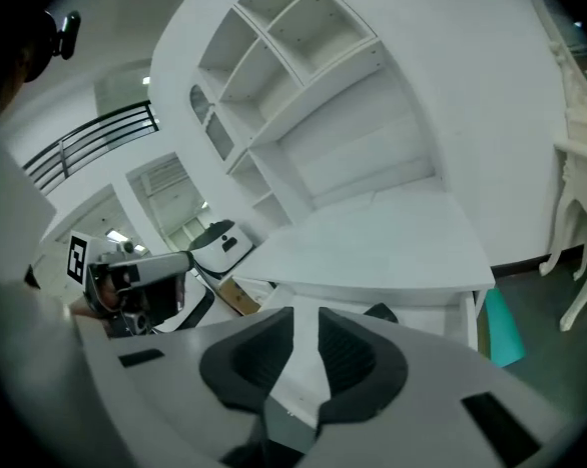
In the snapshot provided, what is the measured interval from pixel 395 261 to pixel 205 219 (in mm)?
4754

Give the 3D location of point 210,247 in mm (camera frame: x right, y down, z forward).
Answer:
(-743, 122, 1276)

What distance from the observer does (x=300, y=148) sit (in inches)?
30.69

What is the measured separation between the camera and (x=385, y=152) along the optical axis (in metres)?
0.550

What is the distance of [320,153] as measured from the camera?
0.735 meters

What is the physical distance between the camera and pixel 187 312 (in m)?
0.949

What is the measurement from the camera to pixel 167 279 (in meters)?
0.163

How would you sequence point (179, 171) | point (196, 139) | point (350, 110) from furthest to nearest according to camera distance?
point (179, 171)
point (196, 139)
point (350, 110)

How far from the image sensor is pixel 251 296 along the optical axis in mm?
819

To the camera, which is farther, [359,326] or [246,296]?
[246,296]

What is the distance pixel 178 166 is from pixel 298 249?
3063 millimetres

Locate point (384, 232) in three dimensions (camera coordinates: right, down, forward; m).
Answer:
(0.261, -0.004, 0.391)

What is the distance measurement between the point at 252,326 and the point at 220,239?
1.408m

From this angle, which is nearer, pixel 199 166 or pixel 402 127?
pixel 402 127

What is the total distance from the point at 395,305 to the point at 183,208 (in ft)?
15.506

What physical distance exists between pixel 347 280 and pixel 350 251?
10.9 centimetres

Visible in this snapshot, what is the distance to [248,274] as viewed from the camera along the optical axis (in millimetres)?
682

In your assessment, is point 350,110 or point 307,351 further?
point 350,110

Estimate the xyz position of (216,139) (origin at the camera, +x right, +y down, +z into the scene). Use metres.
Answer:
(-0.467, -0.563, 0.772)

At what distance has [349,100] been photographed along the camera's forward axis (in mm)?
500

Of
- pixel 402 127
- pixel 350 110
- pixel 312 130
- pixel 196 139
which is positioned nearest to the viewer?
pixel 402 127

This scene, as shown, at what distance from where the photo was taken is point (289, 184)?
839mm

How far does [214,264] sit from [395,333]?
4.844 feet
